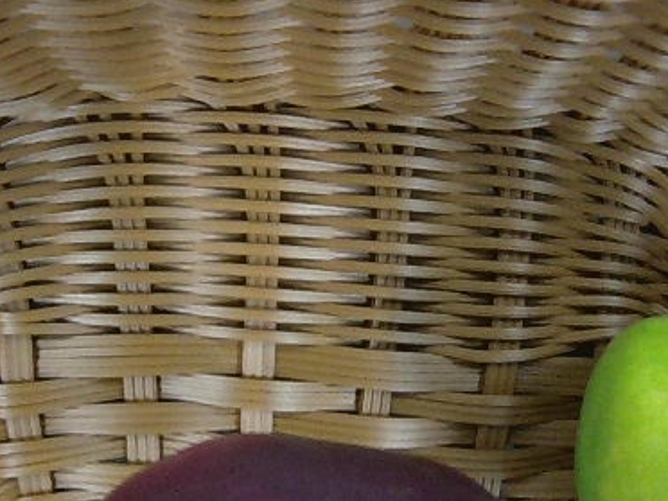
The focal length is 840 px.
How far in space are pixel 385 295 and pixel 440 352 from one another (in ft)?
0.075

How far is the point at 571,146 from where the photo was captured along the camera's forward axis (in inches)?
9.26

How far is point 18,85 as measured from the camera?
0.192 meters

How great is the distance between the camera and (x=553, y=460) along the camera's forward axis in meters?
0.243

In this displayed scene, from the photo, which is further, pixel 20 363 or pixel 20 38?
pixel 20 363

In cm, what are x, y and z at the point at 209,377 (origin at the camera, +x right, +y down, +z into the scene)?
(-3.3, 3.4, 22.1)

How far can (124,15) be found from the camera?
179 millimetres

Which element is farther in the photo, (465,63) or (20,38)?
(465,63)

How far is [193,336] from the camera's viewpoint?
8.60 inches

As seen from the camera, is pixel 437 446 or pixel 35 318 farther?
pixel 437 446

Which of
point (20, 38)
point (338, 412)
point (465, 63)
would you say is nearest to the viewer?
point (20, 38)

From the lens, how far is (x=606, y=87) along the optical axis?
0.216m

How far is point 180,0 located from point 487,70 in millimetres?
77

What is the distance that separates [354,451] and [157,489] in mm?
34

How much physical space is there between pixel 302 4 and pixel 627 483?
0.126 metres

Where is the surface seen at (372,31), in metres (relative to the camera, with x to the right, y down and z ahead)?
(0.009, -0.050, 0.194)

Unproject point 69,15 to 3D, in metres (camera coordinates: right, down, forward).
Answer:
(-0.056, -0.050, 0.174)

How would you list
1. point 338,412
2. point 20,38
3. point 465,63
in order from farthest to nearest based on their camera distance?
1. point 338,412
2. point 465,63
3. point 20,38

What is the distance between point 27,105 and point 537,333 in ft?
0.486

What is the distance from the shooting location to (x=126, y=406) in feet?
0.715

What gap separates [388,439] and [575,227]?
0.078 metres

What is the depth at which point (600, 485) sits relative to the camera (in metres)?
0.196

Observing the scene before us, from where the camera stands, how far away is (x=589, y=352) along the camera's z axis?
24.3 cm
